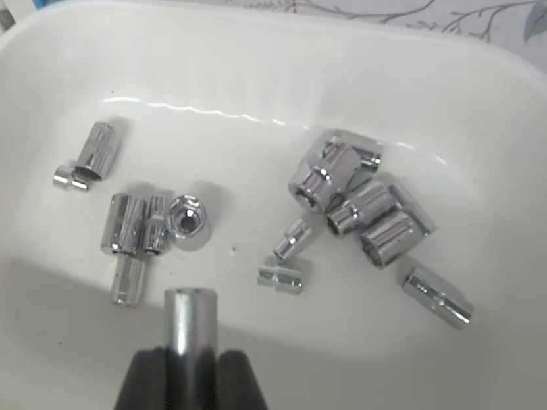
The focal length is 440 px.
What's the z-distance of the spot at <343, 201> from the camera (mm)?
Answer: about 222mm
Estimate how far from the lens the spot at <515, 291> is. (in mm)
Answer: about 217mm
At what distance from the camera does the spot at <14, 160> appear (mm)?
Answer: about 204mm
Work out how far the spot at <46, 156> is from the camera's viewpoint. (in mm)
Answer: about 219mm
